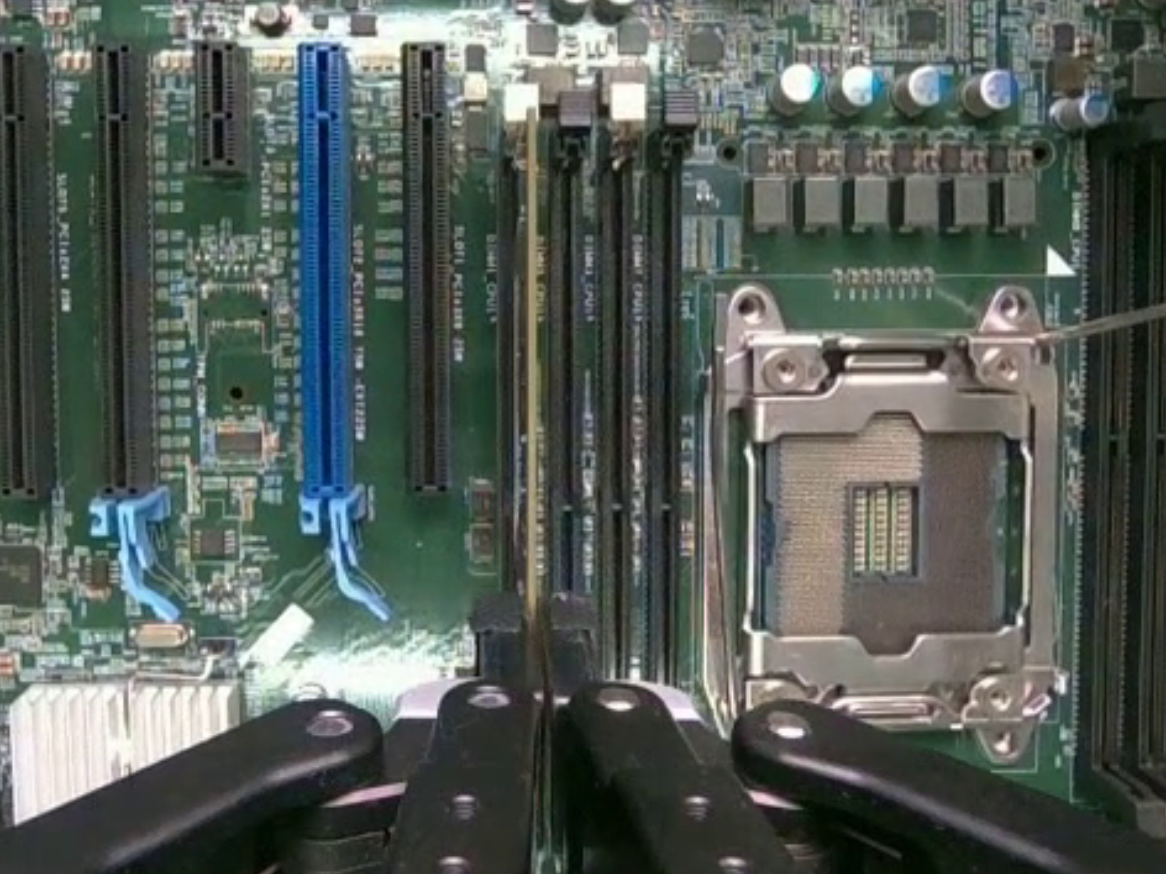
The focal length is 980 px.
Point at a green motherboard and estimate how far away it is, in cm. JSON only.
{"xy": [258, 349], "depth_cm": 20.3}
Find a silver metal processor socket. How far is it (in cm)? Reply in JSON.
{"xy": [883, 522], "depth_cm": 20.5}
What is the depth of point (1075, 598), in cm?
20.9
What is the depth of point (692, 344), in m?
0.205
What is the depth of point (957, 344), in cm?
20.3
